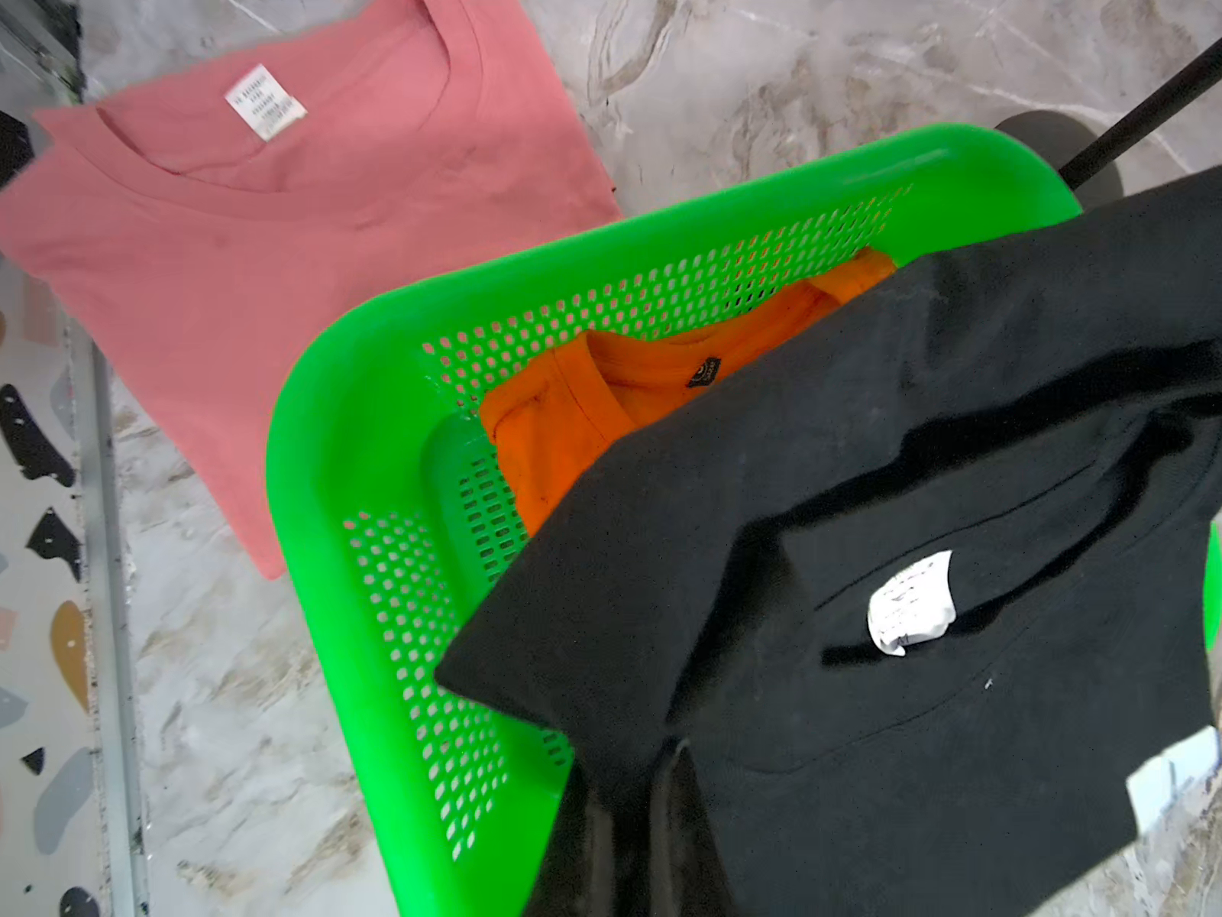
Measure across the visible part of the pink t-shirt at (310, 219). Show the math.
Physical span ~ 29.2 cm
Edge pixels: (121, 376), (535, 35)
Apparent span = sqrt((535 - 121)**2 + (376 - 35)**2) = 536 px
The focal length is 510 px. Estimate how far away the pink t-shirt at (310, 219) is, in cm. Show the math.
Distance from the camera = focal length * physical span / apparent span = 510 * 29.2 / 536 = 27.8 cm
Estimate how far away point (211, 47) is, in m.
0.290
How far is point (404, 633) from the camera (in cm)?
20.6
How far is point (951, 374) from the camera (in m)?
0.127
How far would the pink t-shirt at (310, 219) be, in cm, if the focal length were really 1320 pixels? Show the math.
Distance from the camera = focal length * physical span / apparent span = 1320 * 29.2 / 536 = 71.9 cm
